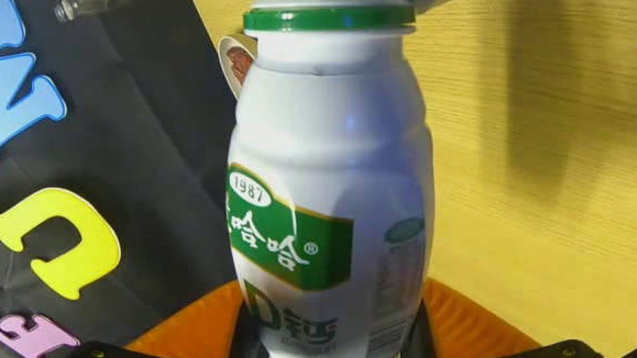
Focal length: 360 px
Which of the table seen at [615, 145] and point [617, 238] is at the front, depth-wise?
table seen at [615, 145]
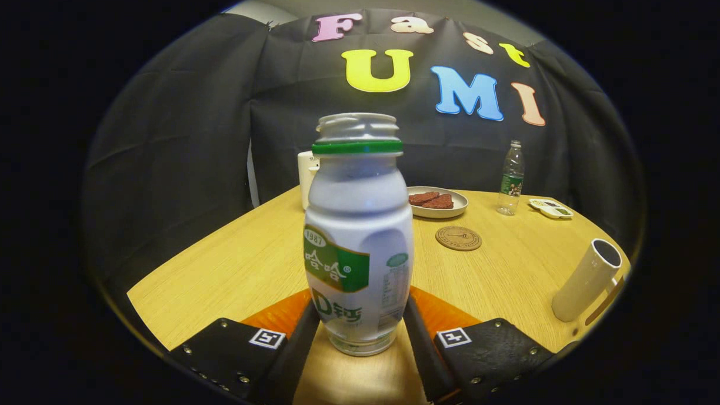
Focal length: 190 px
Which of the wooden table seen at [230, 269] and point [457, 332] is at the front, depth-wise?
point [457, 332]
